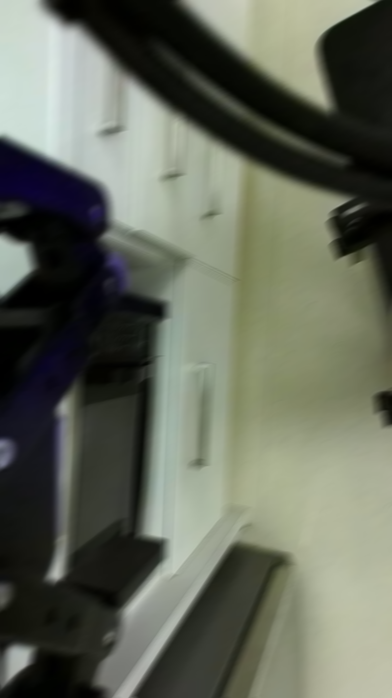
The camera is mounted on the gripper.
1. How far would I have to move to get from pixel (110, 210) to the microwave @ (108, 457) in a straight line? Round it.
40 cm
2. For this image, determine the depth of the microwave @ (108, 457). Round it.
69 cm
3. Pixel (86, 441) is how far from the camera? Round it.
63 cm
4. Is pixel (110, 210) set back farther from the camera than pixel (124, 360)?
nope
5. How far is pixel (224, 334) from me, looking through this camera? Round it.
104 cm
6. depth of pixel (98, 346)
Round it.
62 cm
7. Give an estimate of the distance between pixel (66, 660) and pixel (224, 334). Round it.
95 cm
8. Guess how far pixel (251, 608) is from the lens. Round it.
96 cm
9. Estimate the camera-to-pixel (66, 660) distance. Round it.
11 cm
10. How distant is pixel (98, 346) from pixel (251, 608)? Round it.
77 cm
